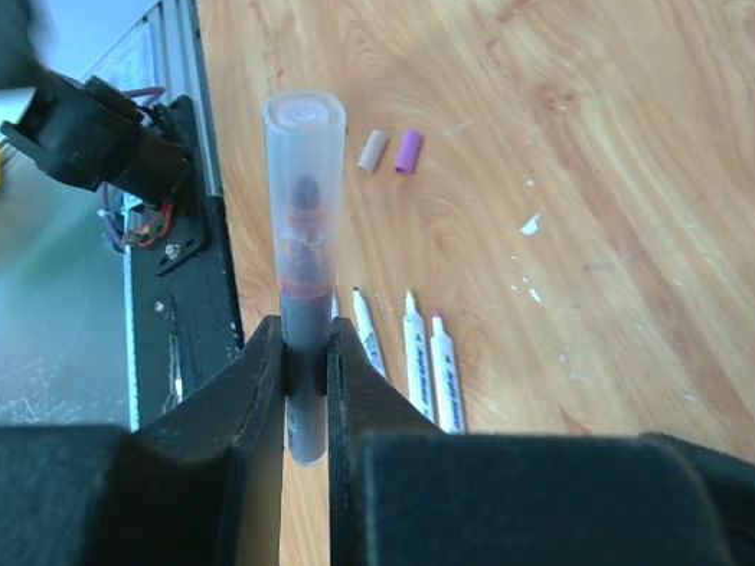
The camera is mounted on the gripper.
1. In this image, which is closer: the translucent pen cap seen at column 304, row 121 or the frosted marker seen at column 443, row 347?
The translucent pen cap sits closer.
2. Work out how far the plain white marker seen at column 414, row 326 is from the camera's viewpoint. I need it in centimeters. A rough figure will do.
Depth: 34 cm.
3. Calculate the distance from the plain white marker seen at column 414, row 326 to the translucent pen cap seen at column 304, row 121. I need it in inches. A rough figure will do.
The distance is about 11 in.
